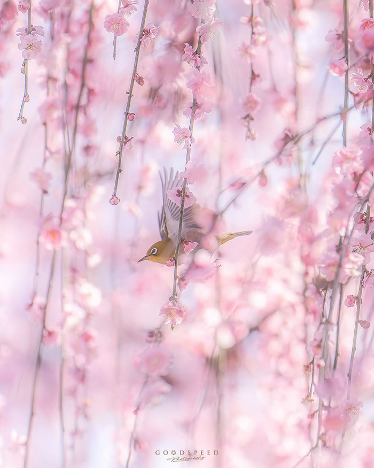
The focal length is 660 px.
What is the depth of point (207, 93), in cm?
49.1
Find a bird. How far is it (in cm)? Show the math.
Pixel: (173, 224)
Endpoints: (171, 169), (181, 251)
Apparent size = √((181 - 171)² + (251 - 169)²) = 83 px
True size ≈ 7.0 cm
Depth = focal length · true size / apparent size = 660 · 7.0 / 83 = 55.7 cm
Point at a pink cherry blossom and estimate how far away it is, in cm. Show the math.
Pixel: (154, 361)
Endpoints: (135, 365), (171, 357)
Apparent size = √((171 - 135)² + (365 - 357)²) = 37 px
True size ≈ 3.1 cm
Depth = focal length · true size / apparent size = 660 · 3.1 / 37 = 55.3 cm
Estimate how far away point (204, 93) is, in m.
0.49
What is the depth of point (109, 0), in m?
0.71
